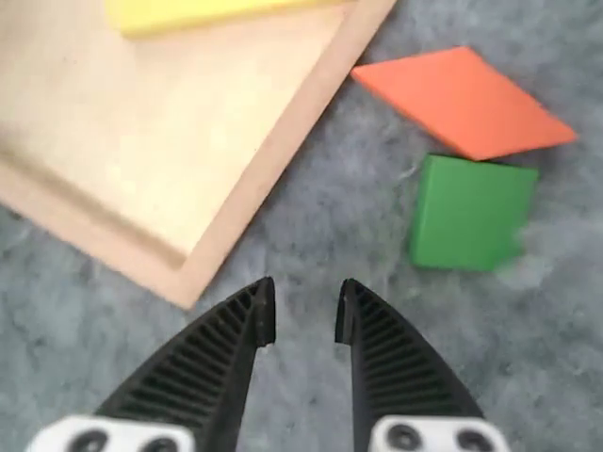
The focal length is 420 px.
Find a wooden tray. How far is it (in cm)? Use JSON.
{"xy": [274, 169], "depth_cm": 13.6}
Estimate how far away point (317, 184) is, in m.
0.141
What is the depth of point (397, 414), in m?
0.078
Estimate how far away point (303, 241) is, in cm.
14.3
